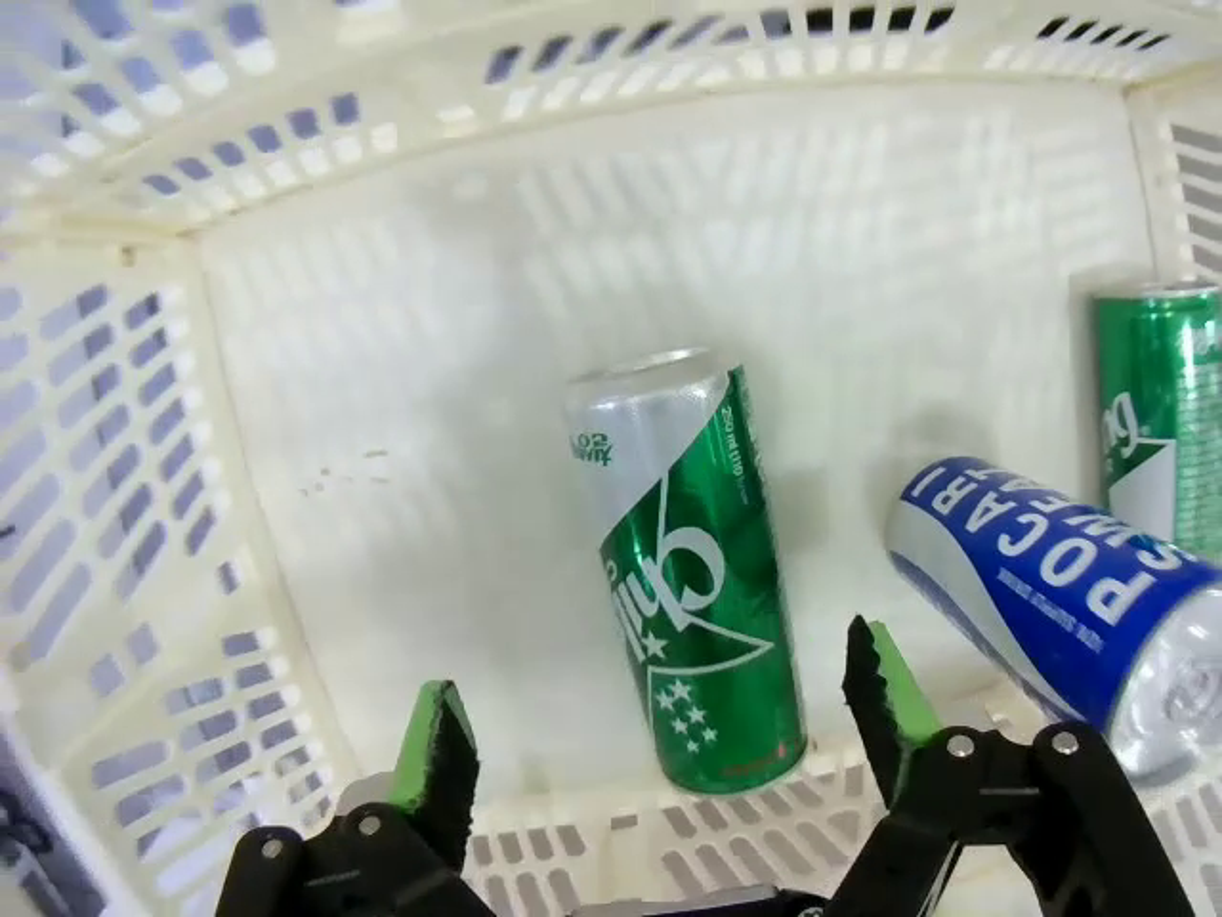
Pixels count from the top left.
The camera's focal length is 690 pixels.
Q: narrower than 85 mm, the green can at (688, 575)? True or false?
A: true
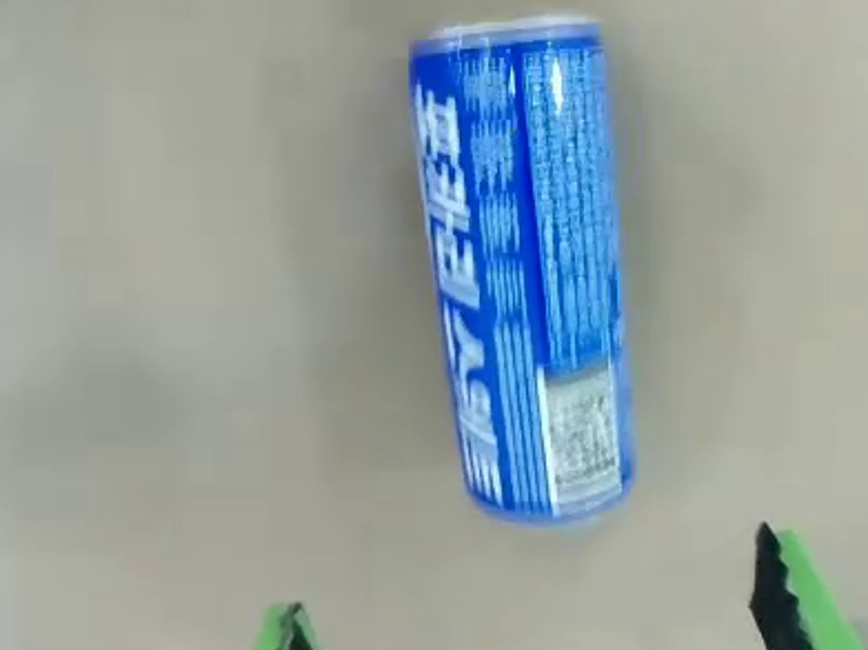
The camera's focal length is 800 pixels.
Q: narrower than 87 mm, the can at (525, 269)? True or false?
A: true
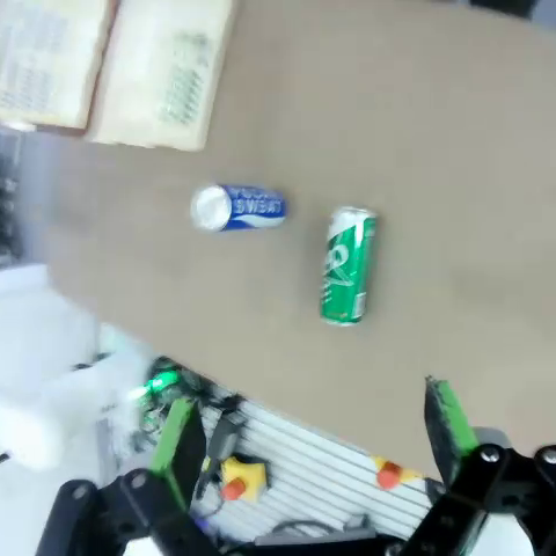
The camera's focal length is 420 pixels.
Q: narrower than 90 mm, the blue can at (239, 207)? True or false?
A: true
